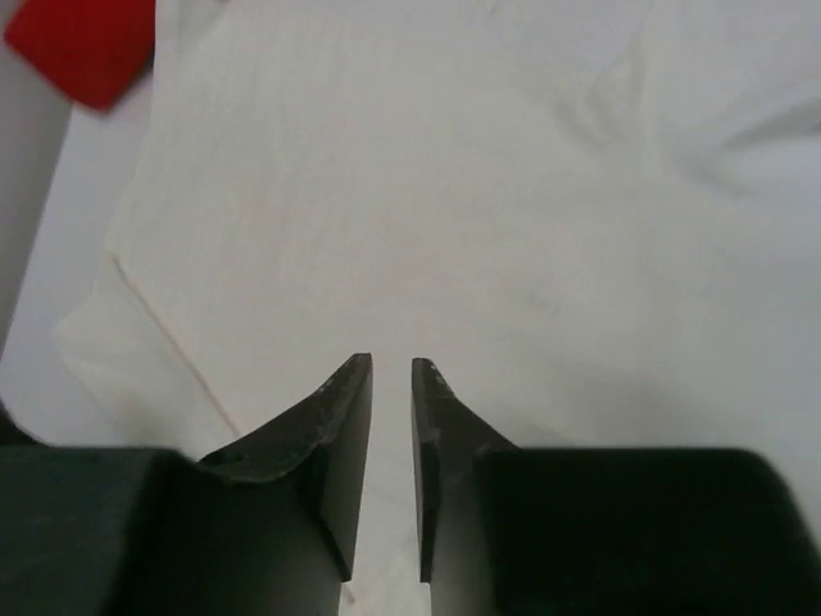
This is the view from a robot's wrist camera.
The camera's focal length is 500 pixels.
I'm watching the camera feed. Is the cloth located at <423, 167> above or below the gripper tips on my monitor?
above
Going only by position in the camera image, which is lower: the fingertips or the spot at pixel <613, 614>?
the spot at pixel <613, 614>
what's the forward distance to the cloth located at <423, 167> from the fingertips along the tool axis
about 0.177 m
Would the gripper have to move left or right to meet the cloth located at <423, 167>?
right
